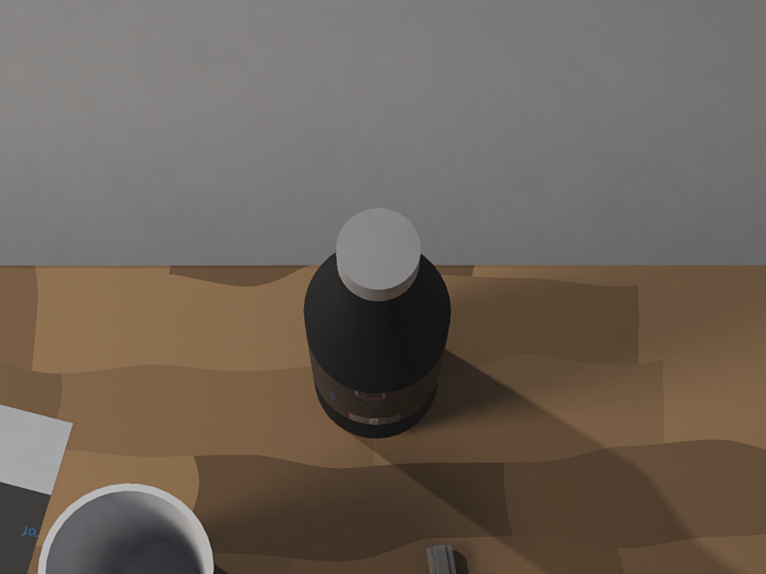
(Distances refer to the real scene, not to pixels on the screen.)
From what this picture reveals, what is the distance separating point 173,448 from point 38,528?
0.240 ft

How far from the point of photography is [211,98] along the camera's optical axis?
5.190 feet

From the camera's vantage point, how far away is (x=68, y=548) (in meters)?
0.73

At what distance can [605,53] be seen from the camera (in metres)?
1.60

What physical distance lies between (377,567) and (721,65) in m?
0.91

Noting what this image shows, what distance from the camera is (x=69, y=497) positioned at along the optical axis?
81.4 cm

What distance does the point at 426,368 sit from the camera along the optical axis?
0.70m

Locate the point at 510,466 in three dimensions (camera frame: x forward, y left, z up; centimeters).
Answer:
(81.9, -6.1, -8.6)

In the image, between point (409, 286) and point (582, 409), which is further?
point (582, 409)

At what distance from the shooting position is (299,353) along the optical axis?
83.2cm

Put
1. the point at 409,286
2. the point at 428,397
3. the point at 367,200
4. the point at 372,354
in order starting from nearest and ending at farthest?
the point at 409,286
the point at 372,354
the point at 428,397
the point at 367,200

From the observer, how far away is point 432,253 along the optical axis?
5.073 feet

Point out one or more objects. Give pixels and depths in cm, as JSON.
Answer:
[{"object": "bottle", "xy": [377, 327], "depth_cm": 65.4}]

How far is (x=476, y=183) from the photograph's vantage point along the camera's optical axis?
5.129 feet

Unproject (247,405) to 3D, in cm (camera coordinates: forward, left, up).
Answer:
(82.5, 6.5, -5.7)

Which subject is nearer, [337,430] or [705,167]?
[337,430]

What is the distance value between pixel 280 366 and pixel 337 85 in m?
0.79

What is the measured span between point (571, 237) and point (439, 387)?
2.438ft
